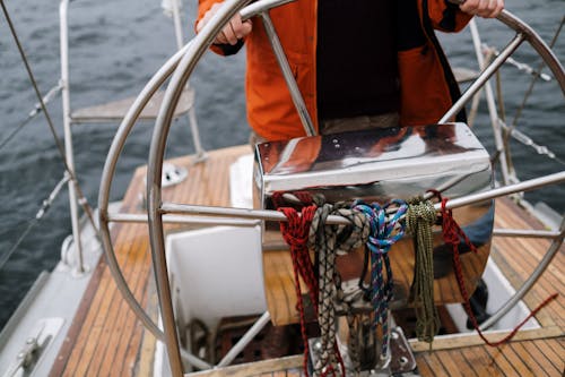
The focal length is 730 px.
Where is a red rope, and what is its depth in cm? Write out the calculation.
Location: (301, 264)
Opposite edges: (294, 210), (307, 375)
Span in pixels = √((307 − 294)² + (375 − 210)²) = 166 px
True span ≈ 27.9 cm
Depth = focal length × true span / span in pixels = 730 × 27.9 / 166 = 122.7 cm
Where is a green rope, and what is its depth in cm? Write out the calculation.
Location: (423, 268)
Opposite edges: (419, 198), (427, 342)
Span in pixels = √((427 − 419)² + (342 − 198)²) = 144 px
True span ≈ 25.6 cm
Depth = focal length × true span / span in pixels = 730 × 25.6 / 144 = 129.8 cm
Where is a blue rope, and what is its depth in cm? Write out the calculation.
Location: (381, 257)
Opposite edges: (382, 354), (387, 203)
Span in pixels = √((387 − 382)² + (354 − 203)²) = 151 px
True span ≈ 25.7 cm
Depth = focal length × true span / span in pixels = 730 × 25.7 / 151 = 124.2 cm
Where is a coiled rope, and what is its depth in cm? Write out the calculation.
Location: (330, 276)
Opposite edges: (323, 374), (337, 204)
Span in pixels = √((337 − 323)² + (374 − 204)²) = 171 px
True span ≈ 29.2 cm
Depth = focal length × true span / span in pixels = 730 × 29.2 / 171 = 124.7 cm
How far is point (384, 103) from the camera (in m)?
1.62
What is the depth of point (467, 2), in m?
1.28
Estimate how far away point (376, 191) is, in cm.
126.4
